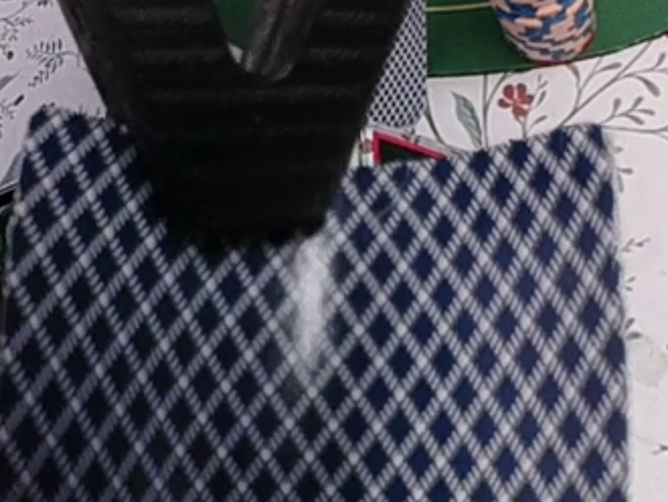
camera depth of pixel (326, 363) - 58 millimeters
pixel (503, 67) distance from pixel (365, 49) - 235 millimeters
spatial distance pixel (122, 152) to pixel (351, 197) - 22 millimeters
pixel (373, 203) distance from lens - 63 millimeters
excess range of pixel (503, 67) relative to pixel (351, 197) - 216 millimeters
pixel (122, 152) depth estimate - 63 millimeters
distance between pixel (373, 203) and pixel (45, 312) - 31 millimeters
